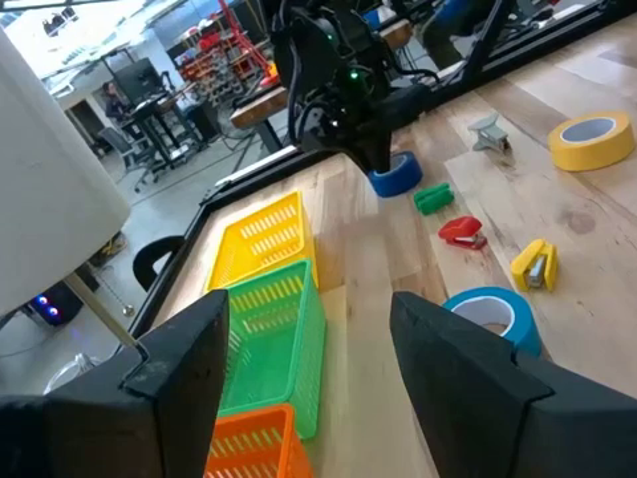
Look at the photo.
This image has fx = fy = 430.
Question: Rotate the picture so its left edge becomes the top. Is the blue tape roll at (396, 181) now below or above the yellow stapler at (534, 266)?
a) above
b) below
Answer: a

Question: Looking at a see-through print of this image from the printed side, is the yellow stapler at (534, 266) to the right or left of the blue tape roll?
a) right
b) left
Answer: a

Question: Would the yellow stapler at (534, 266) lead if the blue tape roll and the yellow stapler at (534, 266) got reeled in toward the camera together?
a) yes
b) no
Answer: a

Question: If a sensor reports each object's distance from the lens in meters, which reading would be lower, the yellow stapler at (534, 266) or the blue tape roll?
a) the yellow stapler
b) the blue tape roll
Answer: a

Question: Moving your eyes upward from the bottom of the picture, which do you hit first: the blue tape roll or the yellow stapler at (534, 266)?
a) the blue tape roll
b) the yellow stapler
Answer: b

